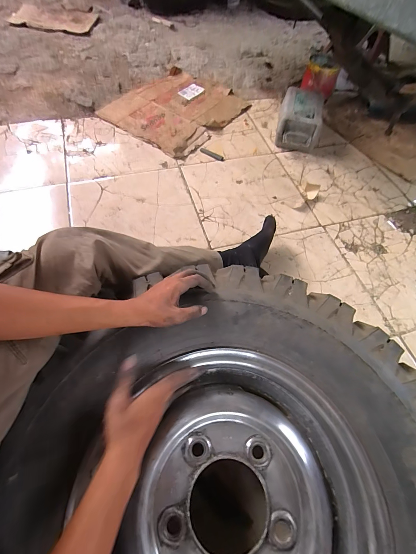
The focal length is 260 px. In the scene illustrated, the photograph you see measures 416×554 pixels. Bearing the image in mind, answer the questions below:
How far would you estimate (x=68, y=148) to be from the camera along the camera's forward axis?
37.95 inches

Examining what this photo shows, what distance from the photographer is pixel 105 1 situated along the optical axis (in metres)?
1.417

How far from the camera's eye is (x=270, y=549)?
365 mm

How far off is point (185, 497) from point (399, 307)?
69.4 centimetres

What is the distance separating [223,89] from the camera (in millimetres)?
1126

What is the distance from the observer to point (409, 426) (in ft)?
1.270

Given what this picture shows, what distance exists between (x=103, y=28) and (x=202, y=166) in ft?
3.316

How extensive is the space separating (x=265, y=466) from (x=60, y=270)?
455 millimetres

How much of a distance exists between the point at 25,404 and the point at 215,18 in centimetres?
190.2

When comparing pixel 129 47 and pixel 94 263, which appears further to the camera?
pixel 129 47

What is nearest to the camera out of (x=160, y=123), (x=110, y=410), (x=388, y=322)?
(x=110, y=410)

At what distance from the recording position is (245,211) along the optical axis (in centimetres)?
86.7

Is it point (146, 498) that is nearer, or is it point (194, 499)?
point (146, 498)

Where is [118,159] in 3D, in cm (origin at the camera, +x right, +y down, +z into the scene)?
(-32.6, -42.8, 94.5)

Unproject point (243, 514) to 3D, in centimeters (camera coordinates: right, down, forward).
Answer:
(6.9, 46.0, 50.2)

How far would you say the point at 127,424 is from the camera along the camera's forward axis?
363 mm

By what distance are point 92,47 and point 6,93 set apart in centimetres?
50.1

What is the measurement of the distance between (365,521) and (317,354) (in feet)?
0.771

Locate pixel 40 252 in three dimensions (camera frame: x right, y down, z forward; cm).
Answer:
(-27.2, -4.0, 42.2)

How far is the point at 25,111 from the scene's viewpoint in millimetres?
1011

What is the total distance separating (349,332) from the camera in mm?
460

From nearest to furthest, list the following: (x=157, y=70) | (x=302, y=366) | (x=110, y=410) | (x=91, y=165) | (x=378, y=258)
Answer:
(x=110, y=410), (x=302, y=366), (x=378, y=258), (x=91, y=165), (x=157, y=70)

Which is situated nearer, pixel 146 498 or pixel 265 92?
pixel 146 498
